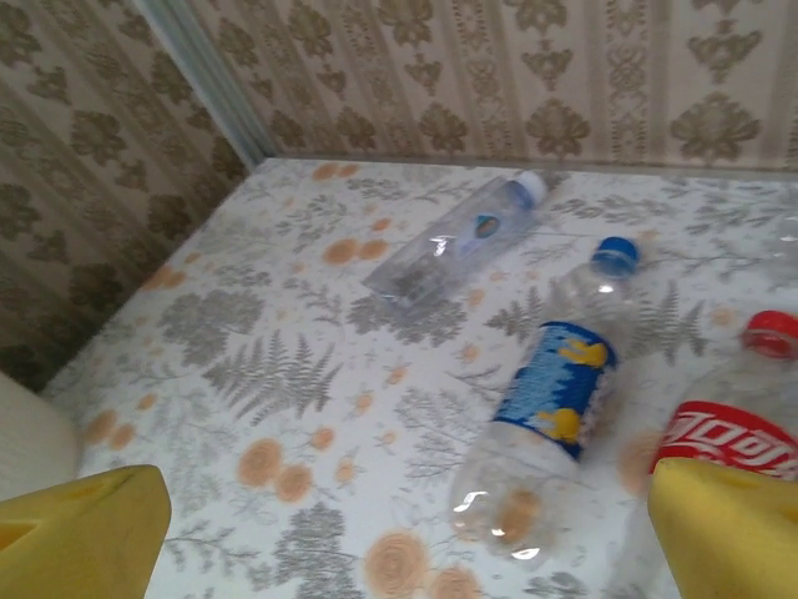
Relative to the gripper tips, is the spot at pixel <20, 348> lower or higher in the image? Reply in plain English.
In the image, the spot at pixel <20, 348> appears higher than the gripper tips.
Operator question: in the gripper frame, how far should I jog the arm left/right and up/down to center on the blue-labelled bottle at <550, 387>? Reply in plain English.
To line the gripper up with the blue-labelled bottle at <550, 387> in its own frame, it should move 8.7 cm to the right and 9.5 cm down.
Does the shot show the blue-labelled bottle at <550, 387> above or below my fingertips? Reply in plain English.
In the shot, the blue-labelled bottle at <550, 387> is above the fingertips.
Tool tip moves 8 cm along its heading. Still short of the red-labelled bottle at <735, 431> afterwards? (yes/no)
Yes
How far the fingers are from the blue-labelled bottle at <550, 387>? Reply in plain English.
The distance from the fingertips to the blue-labelled bottle at <550, 387> is 21.0 cm.
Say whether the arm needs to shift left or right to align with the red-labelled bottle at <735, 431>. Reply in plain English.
For alignment with the red-labelled bottle at <735, 431>, the direction of travel is right.
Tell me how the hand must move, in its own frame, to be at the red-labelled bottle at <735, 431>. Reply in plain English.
In gripper coordinates, the offset from the fingertips to the red-labelled bottle at <735, 431> is 16.0 cm to the right, 8.4 cm down and 11.3 cm forward.
